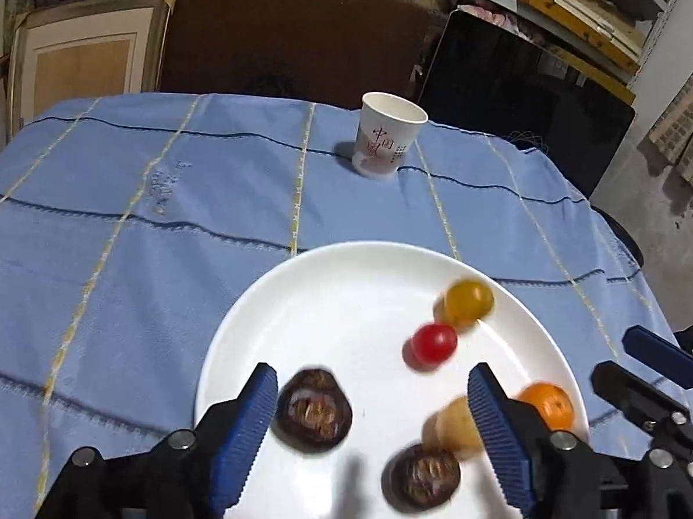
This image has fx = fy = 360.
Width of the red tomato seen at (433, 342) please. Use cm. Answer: Roughly 3.1 centimetres.
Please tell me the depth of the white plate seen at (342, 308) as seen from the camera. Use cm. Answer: Roughly 24.4 centimetres.
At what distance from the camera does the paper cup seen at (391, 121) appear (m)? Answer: Roughly 0.329 metres.
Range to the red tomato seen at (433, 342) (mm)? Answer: Roughly 231 millimetres.
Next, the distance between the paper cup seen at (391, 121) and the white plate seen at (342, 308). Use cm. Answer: Roughly 19.9 centimetres.
